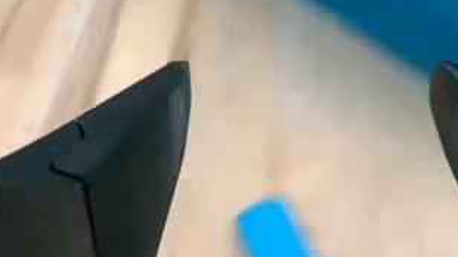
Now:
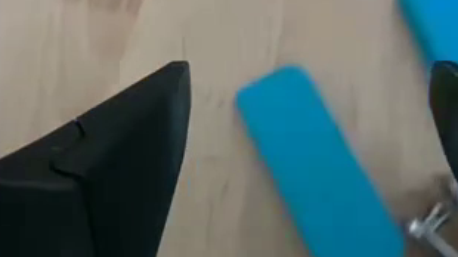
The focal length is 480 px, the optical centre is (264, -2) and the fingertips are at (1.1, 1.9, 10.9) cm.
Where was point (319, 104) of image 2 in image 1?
out of view
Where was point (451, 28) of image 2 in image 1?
[267, 240]
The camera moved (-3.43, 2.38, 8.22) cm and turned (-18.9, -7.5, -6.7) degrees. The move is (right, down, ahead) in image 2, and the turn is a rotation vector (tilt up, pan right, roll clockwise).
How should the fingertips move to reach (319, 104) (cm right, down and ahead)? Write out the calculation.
Match in image 1: out of view, so can't triangulate
Estimated depth ≈ 13.9 cm
Right of the camera = (x - centre x) * depth / focal length = (319 - 264) * 13.9 / 480 = 1.6 cm
Down from the camera = (y - centre y) * depth / focal length = (104 - (-2)) * 13.9 / 480 = 3.1 cm
From the fingertips = (right, down, depth) - fingertips = (1.6, 3.1, 13.9) - (1.1, 1.9, 10.9) = (0.5, 1.2, 3.0) cm
Between the fingers? no
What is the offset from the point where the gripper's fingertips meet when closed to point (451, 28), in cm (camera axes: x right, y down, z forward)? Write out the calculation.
Match in image 1: (267, 240)
Lens distortion: small
Without the rotation = (267, 240) rotated by (18.9, 7.5, 6.7) degrees = (310, 68)
Shift in x = 310 - 451 = -141 px
Pixels from centre = 310 - 264 = 46 px
Depth = (focal length * move right - pixels from centre * move ahead) / shift = (480 * (-3.43) - 46 * 8.22) / (-141) = (-1646.4 - 378.12) / (-141) = -2024.52 / (-141) = 14.4 cm
Right of the camera = (x - centre x) * depth / focal length = (451 - 264) * 14.4 / 480 = 5.6 cm
Down from the camera = (y - centre y) * depth / focal length = (28 - (-2)) * 14.4 / 480 = 0.9 cm
From the fingertips = (right, down, depth) - fingertips = (5.6, 0.9, 14.4) - (1.1, 1.9, 10.9) = (4.5, -1.0, 3.5) cm
Between the fingers? no
